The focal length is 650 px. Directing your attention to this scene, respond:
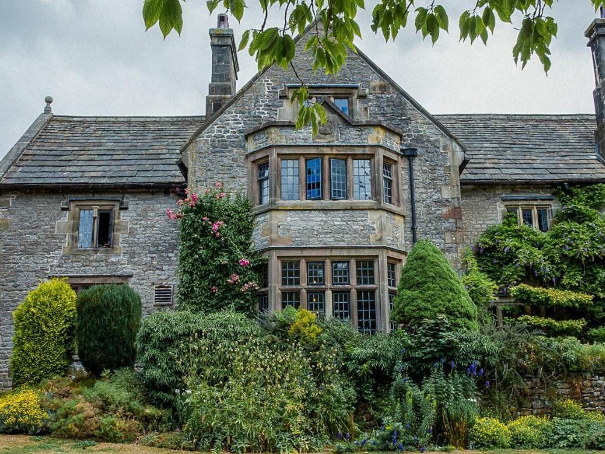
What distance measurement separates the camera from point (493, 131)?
20.8 m

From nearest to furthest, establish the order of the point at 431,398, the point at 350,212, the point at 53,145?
the point at 431,398 → the point at 350,212 → the point at 53,145

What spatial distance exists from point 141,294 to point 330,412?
7477 mm

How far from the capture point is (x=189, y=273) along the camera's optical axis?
15.4 m

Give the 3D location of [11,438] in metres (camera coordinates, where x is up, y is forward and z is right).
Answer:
(-3.50, 11.09, -4.82)

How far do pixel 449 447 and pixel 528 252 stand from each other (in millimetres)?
7735

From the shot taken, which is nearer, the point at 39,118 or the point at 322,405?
the point at 322,405

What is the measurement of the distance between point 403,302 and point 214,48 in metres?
11.3

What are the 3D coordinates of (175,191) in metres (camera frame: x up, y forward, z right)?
(0.95, 17.65, -3.39)

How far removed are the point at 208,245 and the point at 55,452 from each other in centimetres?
638

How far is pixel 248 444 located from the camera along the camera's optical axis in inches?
409

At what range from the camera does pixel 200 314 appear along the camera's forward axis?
13349 mm

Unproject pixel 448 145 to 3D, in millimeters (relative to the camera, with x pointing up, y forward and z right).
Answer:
(2092, 16568, 3730)

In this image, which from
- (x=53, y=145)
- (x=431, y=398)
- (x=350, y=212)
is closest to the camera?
(x=431, y=398)

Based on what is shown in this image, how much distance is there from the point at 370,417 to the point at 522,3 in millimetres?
8838

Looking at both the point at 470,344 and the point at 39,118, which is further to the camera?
the point at 39,118

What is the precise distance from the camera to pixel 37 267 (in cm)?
1716

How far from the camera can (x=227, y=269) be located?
597 inches

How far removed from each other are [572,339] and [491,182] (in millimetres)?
5903

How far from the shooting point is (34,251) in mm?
17293

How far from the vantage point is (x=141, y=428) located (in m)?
11.3

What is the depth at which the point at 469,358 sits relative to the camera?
11458 mm

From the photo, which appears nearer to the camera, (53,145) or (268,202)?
(268,202)
